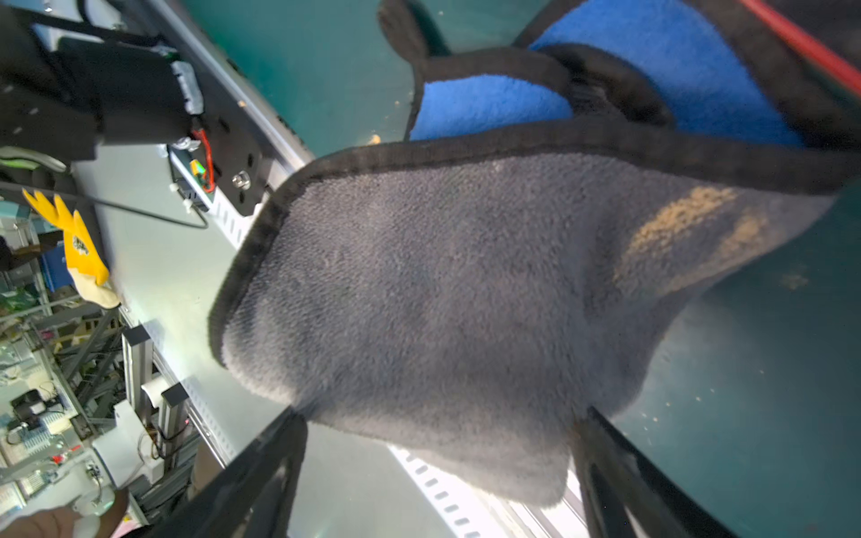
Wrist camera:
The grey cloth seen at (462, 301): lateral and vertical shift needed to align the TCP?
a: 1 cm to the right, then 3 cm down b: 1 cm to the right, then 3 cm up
b: 1 cm to the right, then 3 cm up
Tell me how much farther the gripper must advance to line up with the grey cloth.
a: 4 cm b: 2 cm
b: 2 cm
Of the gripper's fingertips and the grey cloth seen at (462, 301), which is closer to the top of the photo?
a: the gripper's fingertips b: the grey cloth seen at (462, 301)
b: the grey cloth seen at (462, 301)
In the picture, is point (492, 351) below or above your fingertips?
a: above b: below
a: above
